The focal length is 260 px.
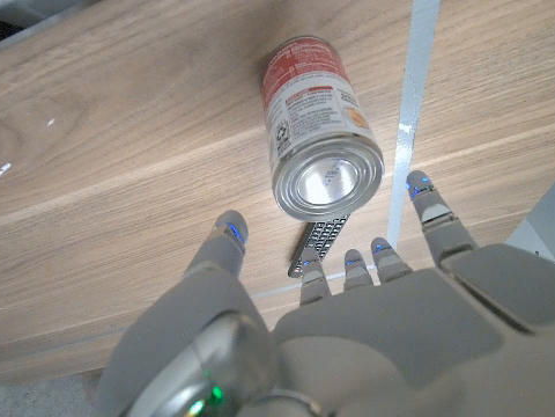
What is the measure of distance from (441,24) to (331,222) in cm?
20.5

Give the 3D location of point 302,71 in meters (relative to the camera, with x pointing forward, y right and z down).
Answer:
(0.162, 0.016, -0.078)

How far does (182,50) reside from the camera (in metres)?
0.186

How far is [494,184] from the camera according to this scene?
0.335 meters

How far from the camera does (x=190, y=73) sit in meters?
0.197

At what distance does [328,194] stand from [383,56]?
12.0 cm

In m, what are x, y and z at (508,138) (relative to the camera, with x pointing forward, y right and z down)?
(0.275, 0.254, -0.070)

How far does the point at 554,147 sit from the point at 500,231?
18.9cm

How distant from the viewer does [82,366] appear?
0.824m

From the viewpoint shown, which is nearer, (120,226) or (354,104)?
(354,104)

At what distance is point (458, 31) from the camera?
0.192m

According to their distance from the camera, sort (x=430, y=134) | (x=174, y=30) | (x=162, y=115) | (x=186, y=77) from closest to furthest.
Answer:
(x=174, y=30), (x=186, y=77), (x=162, y=115), (x=430, y=134)

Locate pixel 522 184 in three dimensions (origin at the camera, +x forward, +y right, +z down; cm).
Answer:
(34.2, 33.7, -3.0)

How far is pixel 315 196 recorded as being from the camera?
0.155 metres

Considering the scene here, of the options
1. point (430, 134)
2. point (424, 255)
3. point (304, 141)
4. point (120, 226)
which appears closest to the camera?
point (304, 141)

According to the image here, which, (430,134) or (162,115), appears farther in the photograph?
(430,134)

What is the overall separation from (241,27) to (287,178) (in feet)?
0.352

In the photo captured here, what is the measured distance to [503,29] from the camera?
193 mm

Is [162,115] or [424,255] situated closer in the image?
[162,115]

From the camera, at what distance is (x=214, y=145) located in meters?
0.246

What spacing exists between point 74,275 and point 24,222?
0.126 m

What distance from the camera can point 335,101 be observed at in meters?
0.143

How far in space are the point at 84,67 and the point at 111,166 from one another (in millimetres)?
87
